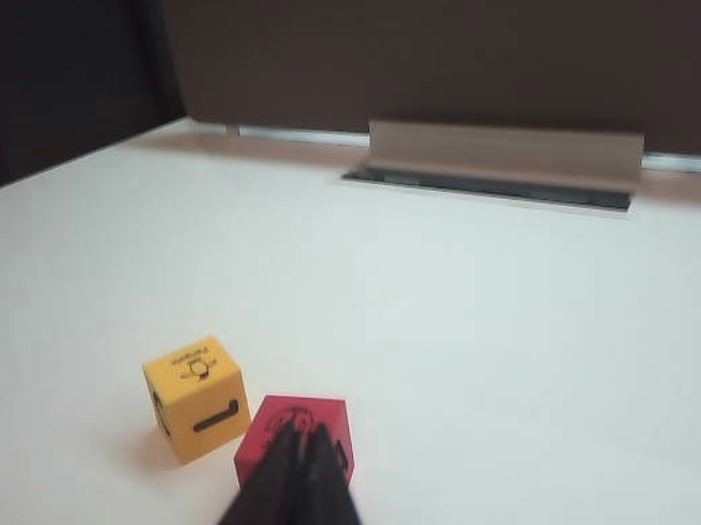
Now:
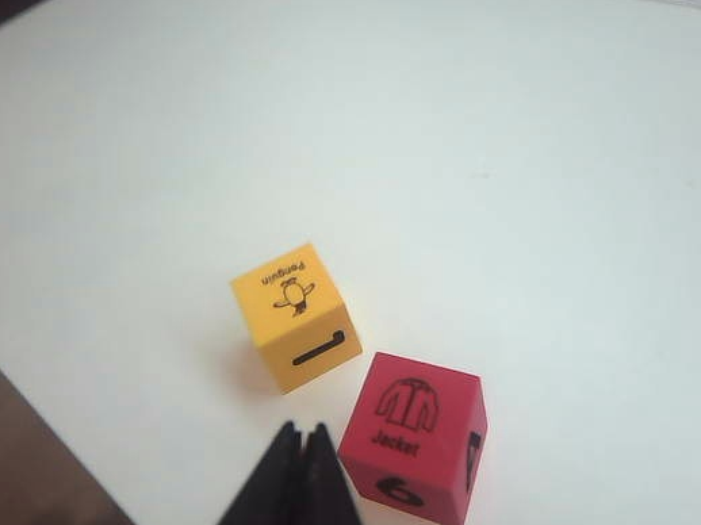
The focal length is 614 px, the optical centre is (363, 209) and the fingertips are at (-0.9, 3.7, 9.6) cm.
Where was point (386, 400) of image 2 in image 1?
[274, 422]
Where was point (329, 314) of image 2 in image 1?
[228, 379]
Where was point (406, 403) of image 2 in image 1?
[289, 421]
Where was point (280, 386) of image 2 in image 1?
[179, 459]
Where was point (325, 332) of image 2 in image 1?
[223, 397]
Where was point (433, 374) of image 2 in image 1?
[310, 402]
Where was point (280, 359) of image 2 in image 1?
[183, 424]
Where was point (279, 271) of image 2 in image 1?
[186, 355]
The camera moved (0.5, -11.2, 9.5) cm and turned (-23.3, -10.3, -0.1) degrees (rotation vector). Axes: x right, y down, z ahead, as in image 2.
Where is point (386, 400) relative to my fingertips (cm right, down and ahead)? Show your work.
In image 1: (274, 422)
Lens distortion: small
Without the rotation = (274, 422) rotated by (23.3, 10.3, 0.1) degrees = (388, 163)
Disparity in y = 163 - 400 = -237 px
Pixels from centre = 163 - 209 = -46 px
Depth = (focal length * move down - pixels from centre * move ahead) / disparity = (614 * (-11.2) - (-46) * 9.5) / (-237) = (-6876.8 - (-437)) / (-237) = -6439.8 / (-237) = 27.2 cm
Right of the camera = (x - centre x) * depth / focal length = (386 - 363) * 27.2 / 614 = 1.0 cm
Down from the camera = (y - centre y) * depth / focal length = (400 - 209) * 27.2 / 614 = 8.5 cm
From the fingertips = (right, down, depth) - fingertips = (1.0, 8.5, 27.2) - (-0.9, 3.7, 9.6) = (1.9, 4.8, 17.6) cm
Between the fingers? no
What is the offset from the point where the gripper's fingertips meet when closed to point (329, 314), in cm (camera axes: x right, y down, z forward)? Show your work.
In image 1: (228, 379)
Lens distortion: small
Without the rotation = (228, 379) rotated by (23.3, 10.3, 0.1) degrees = (344, 123)
Disparity in y = 123 - 314 = -191 px
Pixels from centre = 123 - 209 = -86 px
Depth = (focal length * move down - pixels from centre * move ahead) / disparity = (614 * (-11.2) - (-86) * 9.5) / (-191) = (-6876.8 - (-817)) / (-191) = -6059.8 / (-191) = 31.7 cm
Right of the camera = (x - centre x) * depth / focal length = (329 - 363) * 31.7 / 614 = -1.8 cm
Down from the camera = (y - centre y) * depth / focal length = (314 - 209) * 31.7 / 614 = 5.4 cm
From the fingertips = (right, down, depth) - fingertips = (-1.8, 5.4, 31.7) - (-0.9, 3.7, 9.6) = (-0.9, 1.7, 22.1) cm
Between the fingers? no
